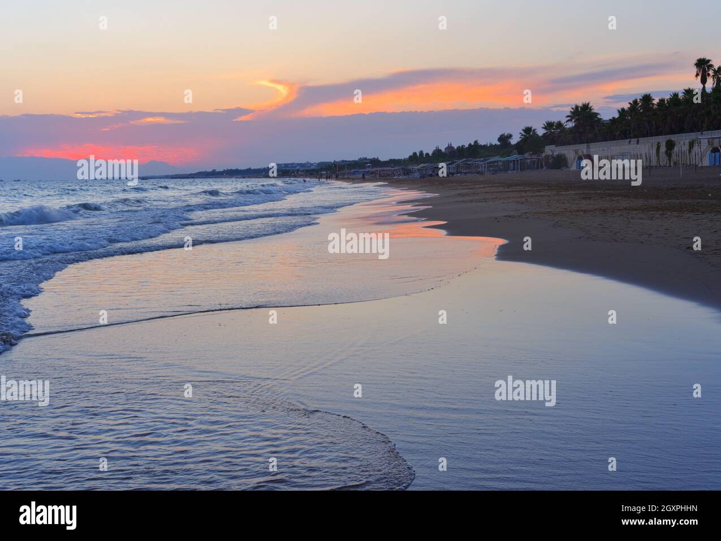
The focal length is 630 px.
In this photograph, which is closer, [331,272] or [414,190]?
[331,272]

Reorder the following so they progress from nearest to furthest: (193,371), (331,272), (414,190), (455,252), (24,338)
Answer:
(193,371) < (24,338) < (331,272) < (455,252) < (414,190)

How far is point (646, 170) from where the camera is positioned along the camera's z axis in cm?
6221

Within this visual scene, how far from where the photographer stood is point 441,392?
220 inches

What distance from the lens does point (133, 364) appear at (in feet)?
22.3

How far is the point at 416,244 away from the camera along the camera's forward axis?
17.5m

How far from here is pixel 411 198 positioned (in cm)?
4732

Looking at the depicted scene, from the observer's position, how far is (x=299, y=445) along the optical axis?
454 centimetres

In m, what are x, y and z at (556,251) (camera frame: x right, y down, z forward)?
(4.41, -0.43, 14.28)

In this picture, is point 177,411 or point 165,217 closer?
point 177,411

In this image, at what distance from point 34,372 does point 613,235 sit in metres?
13.4

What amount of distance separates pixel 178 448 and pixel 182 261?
11448 mm

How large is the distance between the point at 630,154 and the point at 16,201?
64.6 metres

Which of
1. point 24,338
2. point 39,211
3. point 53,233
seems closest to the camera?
point 24,338

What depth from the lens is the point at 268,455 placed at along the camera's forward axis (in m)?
4.38

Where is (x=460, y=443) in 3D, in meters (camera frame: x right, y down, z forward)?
(0.70, 1.22, 4.48)

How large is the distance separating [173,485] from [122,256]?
46.4 ft

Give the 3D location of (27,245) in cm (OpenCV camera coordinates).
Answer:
(-995, -74, 1889)

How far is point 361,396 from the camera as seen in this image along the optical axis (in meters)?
5.54

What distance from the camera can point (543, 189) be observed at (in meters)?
42.2

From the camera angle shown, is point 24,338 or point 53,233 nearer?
point 24,338

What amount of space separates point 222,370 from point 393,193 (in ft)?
181
